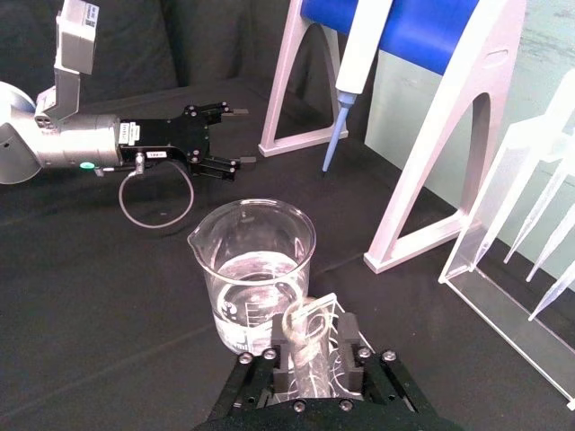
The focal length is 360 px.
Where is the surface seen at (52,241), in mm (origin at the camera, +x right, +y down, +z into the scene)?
(-284, 31, 426)

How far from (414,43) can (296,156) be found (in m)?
0.288

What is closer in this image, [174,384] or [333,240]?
[174,384]

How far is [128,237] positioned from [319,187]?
0.269 meters

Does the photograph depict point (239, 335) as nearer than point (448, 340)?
Yes

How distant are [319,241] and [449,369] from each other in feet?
0.643

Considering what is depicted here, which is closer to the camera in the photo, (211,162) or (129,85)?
(211,162)

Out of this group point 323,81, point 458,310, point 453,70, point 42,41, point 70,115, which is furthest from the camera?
point 323,81

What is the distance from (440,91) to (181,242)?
1.057ft

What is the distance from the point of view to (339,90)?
1.236 ft

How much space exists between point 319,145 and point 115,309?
408 millimetres

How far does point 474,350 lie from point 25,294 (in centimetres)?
45.6

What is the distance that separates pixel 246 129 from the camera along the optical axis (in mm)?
654

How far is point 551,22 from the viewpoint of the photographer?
55.9 centimetres

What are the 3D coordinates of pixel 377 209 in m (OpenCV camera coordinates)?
(0.126, -0.009, 0.488)

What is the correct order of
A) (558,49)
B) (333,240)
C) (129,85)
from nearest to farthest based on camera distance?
(333,240) → (558,49) → (129,85)

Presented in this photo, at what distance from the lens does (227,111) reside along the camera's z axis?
0.438 m

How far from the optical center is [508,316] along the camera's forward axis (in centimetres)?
35.5

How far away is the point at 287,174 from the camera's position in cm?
54.6

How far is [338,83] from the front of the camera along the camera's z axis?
37.2 centimetres

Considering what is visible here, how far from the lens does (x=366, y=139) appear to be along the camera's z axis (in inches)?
40.92

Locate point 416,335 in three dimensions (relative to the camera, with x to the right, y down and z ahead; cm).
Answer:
(12.7, 11.7, 34.5)

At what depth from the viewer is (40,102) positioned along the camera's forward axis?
33.6cm
